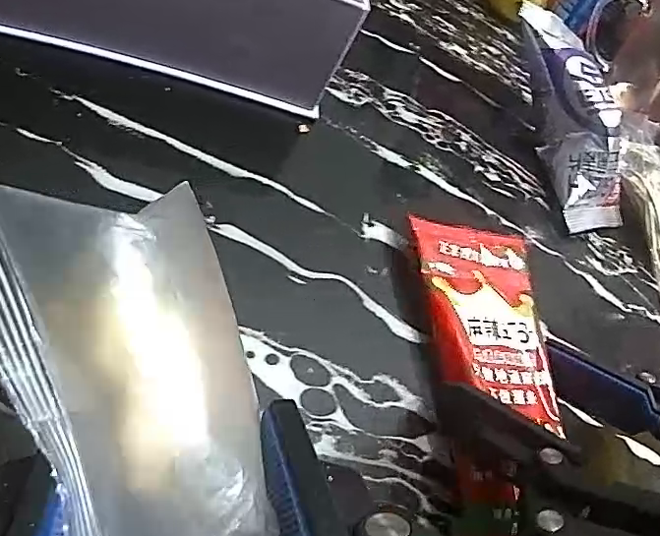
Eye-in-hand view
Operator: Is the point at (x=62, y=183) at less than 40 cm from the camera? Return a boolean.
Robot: true
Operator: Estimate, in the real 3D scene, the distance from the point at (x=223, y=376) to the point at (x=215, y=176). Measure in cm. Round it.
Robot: In the real scene, the point at (x=223, y=376) and the point at (x=215, y=176) are separated by 11 cm, point to point.
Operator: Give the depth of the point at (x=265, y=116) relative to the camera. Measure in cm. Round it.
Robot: The distance between the lens and the point at (x=265, y=116) is 24 cm.
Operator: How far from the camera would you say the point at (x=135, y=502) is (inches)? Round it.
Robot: The point at (x=135, y=502) appears at a camera distance of 4 in.
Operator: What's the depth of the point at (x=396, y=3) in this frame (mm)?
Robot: Relative to the camera, the point at (x=396, y=3) sits at a depth of 368 mm.
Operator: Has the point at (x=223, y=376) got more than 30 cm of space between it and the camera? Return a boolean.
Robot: false
